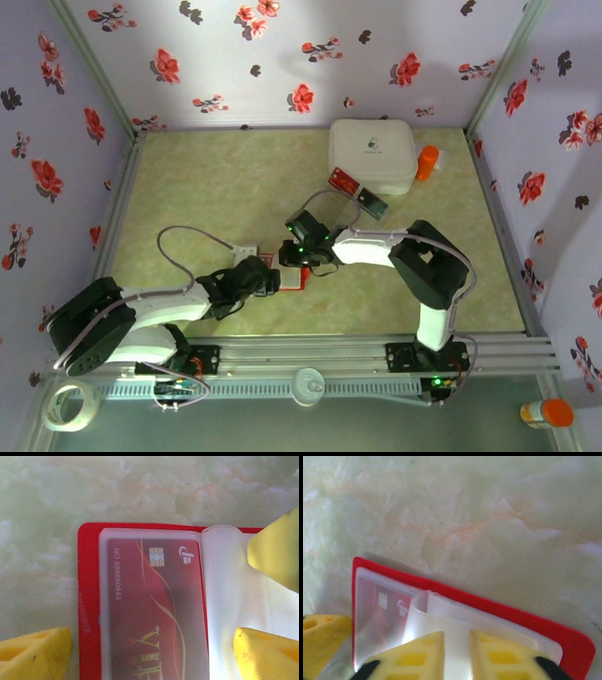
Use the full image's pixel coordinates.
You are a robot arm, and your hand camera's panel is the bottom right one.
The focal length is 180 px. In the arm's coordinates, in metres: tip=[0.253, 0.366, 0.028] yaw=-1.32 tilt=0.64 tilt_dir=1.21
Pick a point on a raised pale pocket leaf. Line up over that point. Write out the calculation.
Raised pale pocket leaf: pixel (443, 614)
Spot straight below the gripper: (462, 635)
Offset right in the picture ≈ -0.012 m
Offset up in the picture ≈ 0.009 m
Picture right, in the arm's axes = (cos(yaw), sin(yaw)) = (cos(-1.32), sin(-1.32)) = (0.248, -0.969)
Picture up, in the arm's axes = (-sin(yaw), cos(yaw)) = (0.969, 0.248)
Move = offset right · picture right + offset up · picture up = -0.012 · (0.248, -0.969) + 0.009 · (0.969, 0.248) = (0.006, 0.014) m
New position = tip + move = (0.253, 0.366) + (0.006, 0.014) = (0.259, 0.380) m
Length of the move = √(0.006² + 0.014²) = 0.015 m
Lined up to begin with (within 0.02 m)? 0.015 < 0.02, so yes
